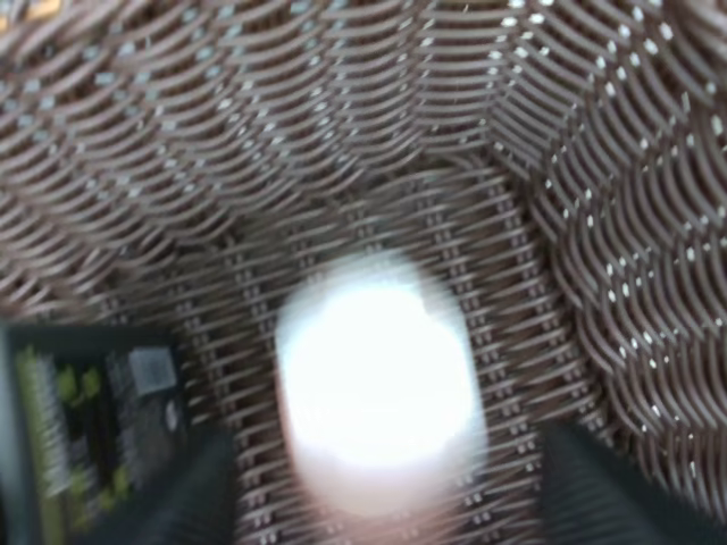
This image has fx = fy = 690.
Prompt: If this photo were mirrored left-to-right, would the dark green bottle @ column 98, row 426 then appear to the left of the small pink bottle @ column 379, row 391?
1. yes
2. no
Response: 2

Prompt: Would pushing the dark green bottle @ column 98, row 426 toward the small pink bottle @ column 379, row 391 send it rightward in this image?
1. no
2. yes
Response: 2

